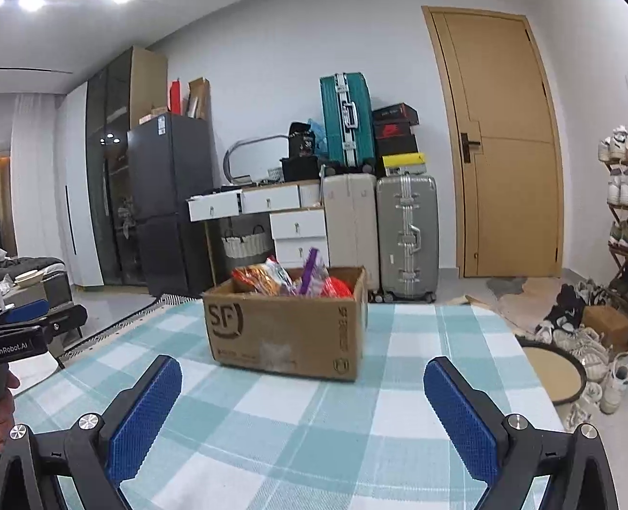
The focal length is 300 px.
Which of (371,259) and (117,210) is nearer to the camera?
(371,259)

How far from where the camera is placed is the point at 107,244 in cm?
273.5

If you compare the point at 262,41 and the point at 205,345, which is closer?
the point at 205,345

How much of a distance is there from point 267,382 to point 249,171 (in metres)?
2.397

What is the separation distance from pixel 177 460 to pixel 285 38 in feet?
9.799

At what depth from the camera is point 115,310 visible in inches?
87.15

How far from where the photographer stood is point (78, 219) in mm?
2775

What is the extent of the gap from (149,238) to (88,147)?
5.124 feet

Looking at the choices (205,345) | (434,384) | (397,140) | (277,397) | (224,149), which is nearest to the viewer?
(434,384)

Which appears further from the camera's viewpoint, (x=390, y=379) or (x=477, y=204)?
(x=477, y=204)

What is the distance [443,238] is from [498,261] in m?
0.544

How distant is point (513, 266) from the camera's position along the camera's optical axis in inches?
83.17

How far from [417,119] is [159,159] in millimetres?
2102

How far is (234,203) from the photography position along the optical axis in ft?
6.868

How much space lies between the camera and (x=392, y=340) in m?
0.461

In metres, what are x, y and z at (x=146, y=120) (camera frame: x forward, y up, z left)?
(2.224, 1.284, 1.523)

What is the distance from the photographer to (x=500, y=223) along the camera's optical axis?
2.079 metres

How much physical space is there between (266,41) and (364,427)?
3009mm

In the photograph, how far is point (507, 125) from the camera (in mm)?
1904

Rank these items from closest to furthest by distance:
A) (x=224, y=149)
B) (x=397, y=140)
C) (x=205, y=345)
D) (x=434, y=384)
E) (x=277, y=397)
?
(x=434, y=384) → (x=277, y=397) → (x=205, y=345) → (x=397, y=140) → (x=224, y=149)

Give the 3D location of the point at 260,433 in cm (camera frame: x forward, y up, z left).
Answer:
(27.8, -19.4, 5.7)

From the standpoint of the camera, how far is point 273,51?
2.258 metres

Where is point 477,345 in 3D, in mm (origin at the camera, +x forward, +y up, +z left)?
(404, -139, -261)
